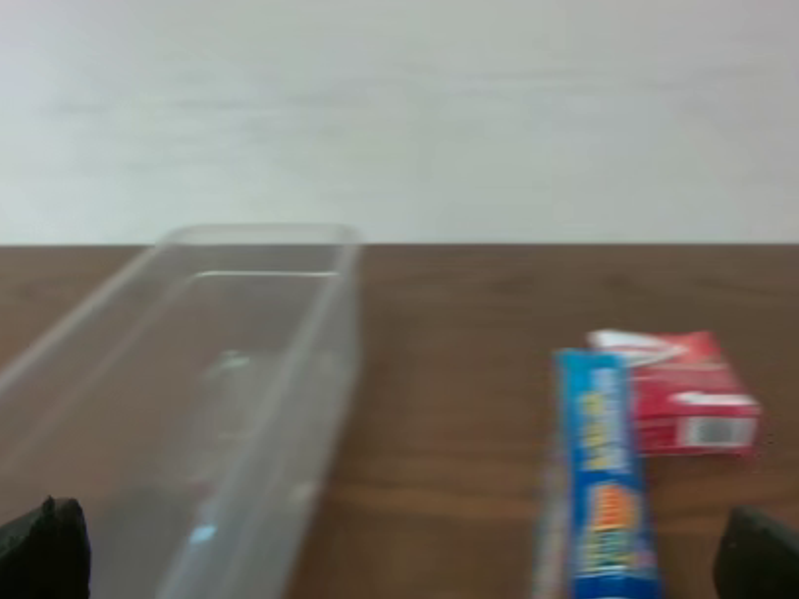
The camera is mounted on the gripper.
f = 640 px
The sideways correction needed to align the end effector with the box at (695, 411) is 6.0 in to the right.
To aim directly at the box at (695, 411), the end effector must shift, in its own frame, down.
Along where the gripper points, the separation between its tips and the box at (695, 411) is 8.4 in.
